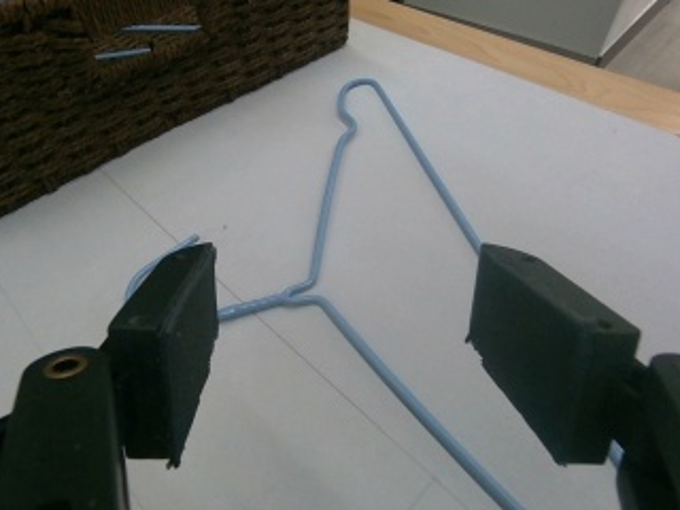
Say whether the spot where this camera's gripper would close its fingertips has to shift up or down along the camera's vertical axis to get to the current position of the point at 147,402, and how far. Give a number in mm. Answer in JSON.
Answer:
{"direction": "down", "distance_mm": 16}

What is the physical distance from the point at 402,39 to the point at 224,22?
184mm

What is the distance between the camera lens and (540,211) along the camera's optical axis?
0.292 metres

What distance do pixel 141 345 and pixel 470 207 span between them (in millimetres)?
256

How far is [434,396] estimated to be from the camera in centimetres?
21.4

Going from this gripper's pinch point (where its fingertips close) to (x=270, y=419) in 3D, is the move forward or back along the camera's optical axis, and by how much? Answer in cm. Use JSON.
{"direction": "forward", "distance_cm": 9.2}

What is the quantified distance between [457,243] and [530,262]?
0.183 meters

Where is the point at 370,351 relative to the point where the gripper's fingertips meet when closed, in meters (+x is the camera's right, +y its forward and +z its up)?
(0.015, 0.113, -0.040)

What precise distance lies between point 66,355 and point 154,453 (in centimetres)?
2.1

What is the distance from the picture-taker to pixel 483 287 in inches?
3.97

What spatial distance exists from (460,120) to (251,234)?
0.608 feet

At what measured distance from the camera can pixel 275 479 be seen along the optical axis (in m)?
0.189

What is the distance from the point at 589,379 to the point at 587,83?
0.430 m

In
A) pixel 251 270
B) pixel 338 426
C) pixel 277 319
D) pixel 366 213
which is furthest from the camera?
pixel 366 213

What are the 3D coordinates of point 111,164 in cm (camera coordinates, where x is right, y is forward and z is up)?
(-16.4, 31.8, 6.5)

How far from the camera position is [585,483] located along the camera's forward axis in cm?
19.2

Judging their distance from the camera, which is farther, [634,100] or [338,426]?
[634,100]

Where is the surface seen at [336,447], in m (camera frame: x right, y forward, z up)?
(-0.002, 0.198, -0.082)

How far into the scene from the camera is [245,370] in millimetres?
220

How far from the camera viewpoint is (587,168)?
31.7cm

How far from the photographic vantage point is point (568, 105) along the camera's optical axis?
365 millimetres

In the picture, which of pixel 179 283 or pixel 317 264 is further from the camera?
pixel 317 264

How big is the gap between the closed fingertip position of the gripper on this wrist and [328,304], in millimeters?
131

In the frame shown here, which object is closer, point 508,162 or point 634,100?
point 508,162

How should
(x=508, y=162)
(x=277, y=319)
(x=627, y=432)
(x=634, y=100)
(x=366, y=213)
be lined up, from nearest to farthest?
1. (x=627, y=432)
2. (x=277, y=319)
3. (x=366, y=213)
4. (x=508, y=162)
5. (x=634, y=100)

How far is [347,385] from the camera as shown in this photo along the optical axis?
21.6 cm

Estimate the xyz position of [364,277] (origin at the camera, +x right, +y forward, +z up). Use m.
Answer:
(0.013, 0.257, -0.012)
